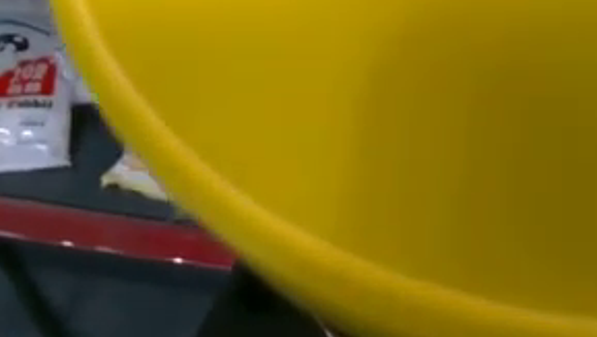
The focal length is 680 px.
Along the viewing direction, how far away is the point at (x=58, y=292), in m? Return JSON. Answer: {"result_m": 1.11}
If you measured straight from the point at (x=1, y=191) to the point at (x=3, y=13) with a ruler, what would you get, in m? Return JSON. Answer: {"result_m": 0.19}
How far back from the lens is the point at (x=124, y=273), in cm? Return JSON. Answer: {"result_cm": 111}
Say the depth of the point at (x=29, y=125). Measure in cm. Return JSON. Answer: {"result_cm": 74}
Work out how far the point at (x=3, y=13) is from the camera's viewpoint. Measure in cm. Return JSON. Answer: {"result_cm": 78}
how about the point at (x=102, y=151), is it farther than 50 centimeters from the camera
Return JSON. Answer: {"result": true}
